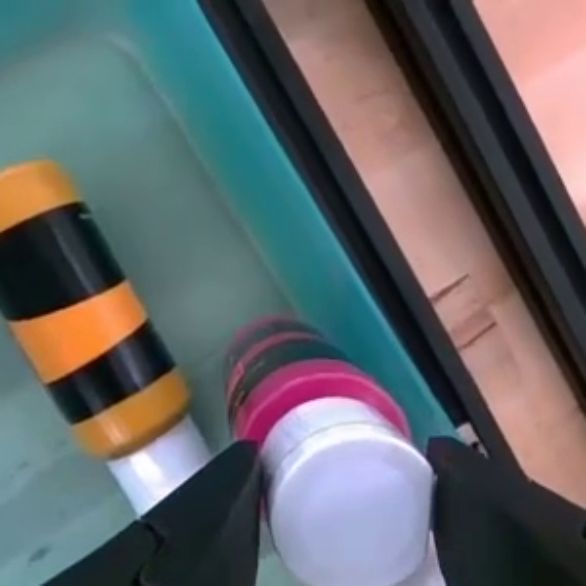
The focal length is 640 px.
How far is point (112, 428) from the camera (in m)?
0.169
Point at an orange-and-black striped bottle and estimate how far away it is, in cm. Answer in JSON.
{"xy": [18, 217], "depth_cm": 15.7}
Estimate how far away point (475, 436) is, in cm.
20.3
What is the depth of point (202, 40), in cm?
16.1
